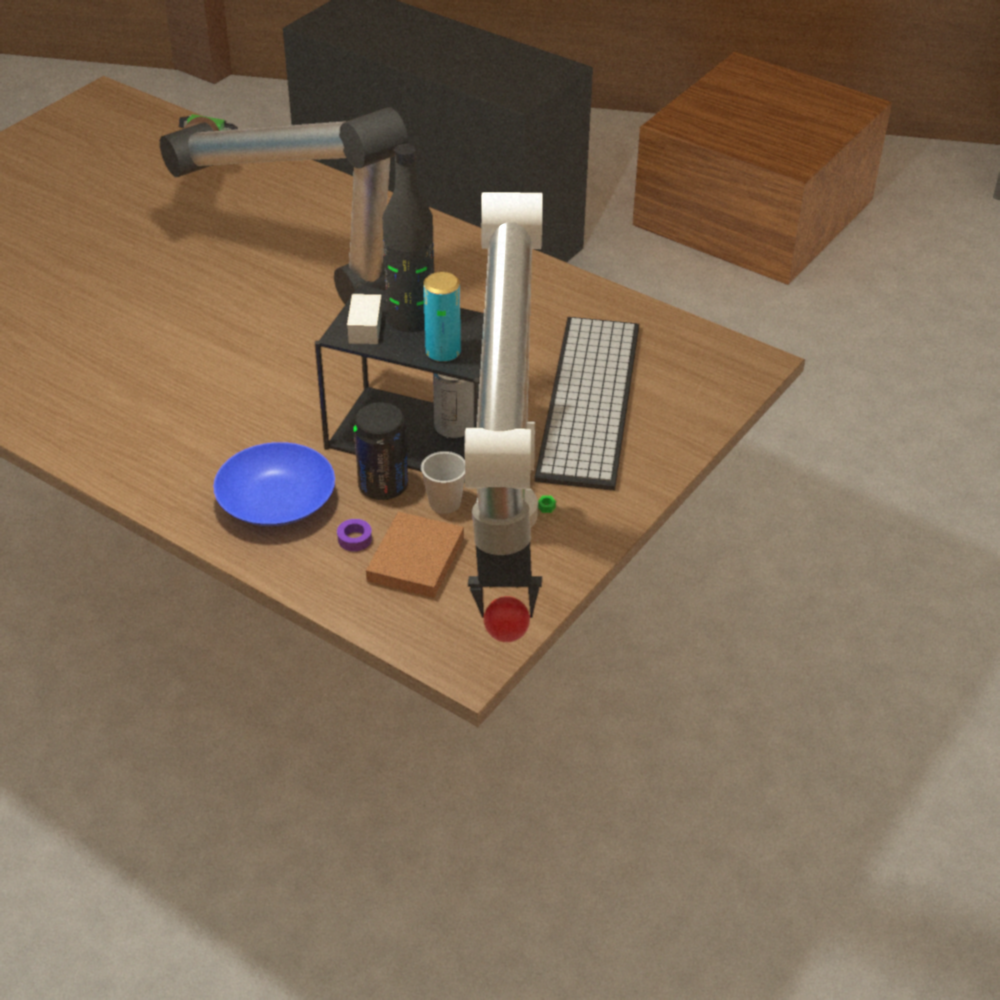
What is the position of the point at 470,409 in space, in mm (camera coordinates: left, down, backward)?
(48, -147, -2581)

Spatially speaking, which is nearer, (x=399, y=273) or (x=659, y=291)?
(x=399, y=273)

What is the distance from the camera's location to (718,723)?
3170 mm

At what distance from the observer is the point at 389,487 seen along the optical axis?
2.486 metres

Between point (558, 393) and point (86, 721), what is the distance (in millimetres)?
1210

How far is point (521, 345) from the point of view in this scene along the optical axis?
198.5 cm

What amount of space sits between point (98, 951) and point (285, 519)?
0.905m

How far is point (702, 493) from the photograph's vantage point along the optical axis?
3.663 m

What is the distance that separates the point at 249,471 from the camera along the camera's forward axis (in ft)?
8.318

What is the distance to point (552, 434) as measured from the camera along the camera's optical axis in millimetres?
2606

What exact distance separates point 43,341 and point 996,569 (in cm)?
206.5

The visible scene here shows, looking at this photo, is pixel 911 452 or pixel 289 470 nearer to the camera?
pixel 289 470

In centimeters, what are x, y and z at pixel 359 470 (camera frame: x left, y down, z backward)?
(22.0, -4.6, -248.4)

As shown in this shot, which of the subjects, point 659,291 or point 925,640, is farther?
point 659,291

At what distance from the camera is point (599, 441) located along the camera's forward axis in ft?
8.503

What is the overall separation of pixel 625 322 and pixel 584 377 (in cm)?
18.0

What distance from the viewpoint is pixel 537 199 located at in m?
2.067
